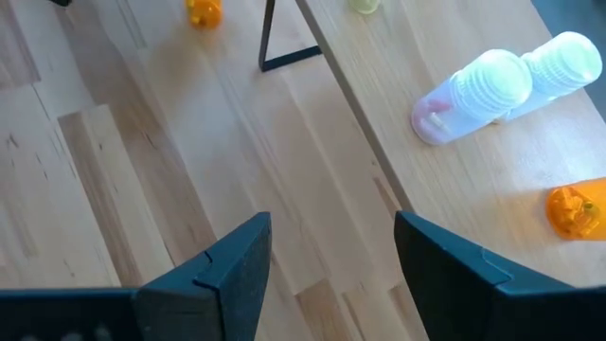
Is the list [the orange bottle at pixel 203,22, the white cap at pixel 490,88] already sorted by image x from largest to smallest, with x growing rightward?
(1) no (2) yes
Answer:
(1) no
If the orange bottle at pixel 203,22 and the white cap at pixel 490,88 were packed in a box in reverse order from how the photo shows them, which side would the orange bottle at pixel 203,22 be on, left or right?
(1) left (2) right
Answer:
(2) right
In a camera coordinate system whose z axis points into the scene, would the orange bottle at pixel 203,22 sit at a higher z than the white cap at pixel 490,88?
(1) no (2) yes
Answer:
(2) yes
